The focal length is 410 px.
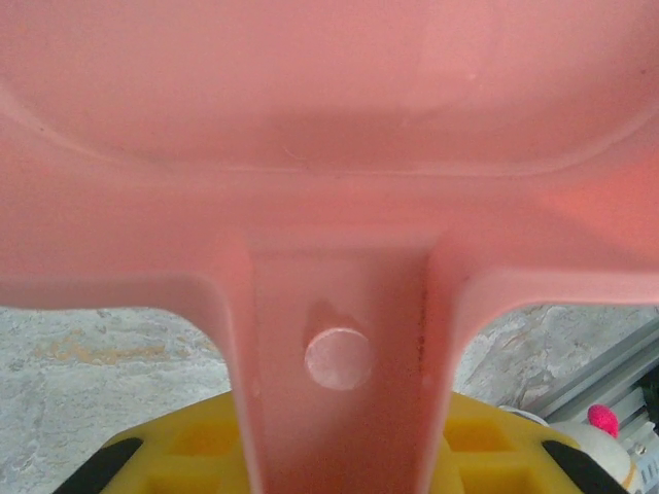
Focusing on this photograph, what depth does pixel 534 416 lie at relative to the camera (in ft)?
1.114

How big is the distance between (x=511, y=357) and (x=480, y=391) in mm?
43

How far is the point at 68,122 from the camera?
0.067 metres

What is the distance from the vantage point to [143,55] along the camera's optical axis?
0.218 feet

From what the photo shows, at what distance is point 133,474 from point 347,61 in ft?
0.235

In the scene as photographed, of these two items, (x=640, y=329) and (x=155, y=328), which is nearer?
(x=155, y=328)

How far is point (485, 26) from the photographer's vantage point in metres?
0.066

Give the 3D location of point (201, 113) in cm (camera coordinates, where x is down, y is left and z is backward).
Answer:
(-2.3, 2.3, -6.8)

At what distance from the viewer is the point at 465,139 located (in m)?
0.069

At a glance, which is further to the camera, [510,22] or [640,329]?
[640,329]

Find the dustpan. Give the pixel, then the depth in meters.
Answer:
[330,154], 0.069 meters

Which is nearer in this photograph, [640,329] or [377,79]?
[377,79]

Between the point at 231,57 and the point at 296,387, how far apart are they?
0.175 feet

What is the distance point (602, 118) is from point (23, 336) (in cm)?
29.1

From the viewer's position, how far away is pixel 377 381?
2.13 inches

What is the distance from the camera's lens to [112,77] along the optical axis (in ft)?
0.218

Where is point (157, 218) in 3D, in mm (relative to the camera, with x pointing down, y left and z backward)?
(-4, 25, -56)

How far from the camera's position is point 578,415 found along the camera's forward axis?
0.388 metres
